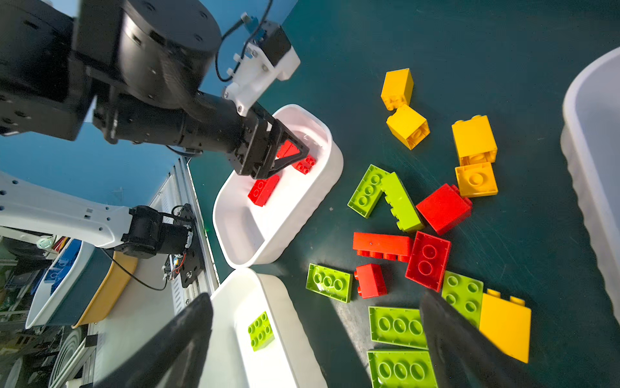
Question: what sideways direction should the yellow lego near x=504, y=317 move in to be centred in the image horizontally?
Answer: left

Question: Is the yellow brick near x=408, y=124 more than 0.1 m wide from edge to edge? Write 1 for yes and 0 for no.
Answer: 0

Question: The yellow lego near x=504, y=317 stays where it is. Does the lime green lego near x=330, y=282 need to be moved left or right to reach it?
Answer: right

